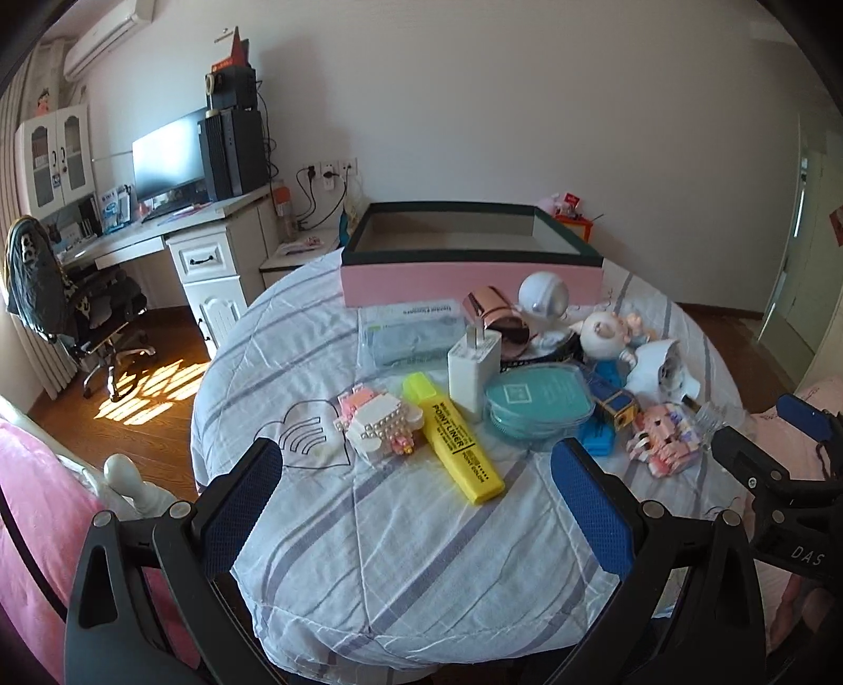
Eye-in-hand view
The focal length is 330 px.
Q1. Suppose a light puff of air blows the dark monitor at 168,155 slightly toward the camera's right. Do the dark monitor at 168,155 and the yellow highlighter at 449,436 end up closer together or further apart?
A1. Closer together

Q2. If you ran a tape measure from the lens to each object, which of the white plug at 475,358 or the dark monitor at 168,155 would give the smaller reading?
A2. The white plug

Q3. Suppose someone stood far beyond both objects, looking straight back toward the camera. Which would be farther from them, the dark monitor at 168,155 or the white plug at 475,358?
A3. The white plug

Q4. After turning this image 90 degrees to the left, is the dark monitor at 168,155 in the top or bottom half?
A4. Bottom

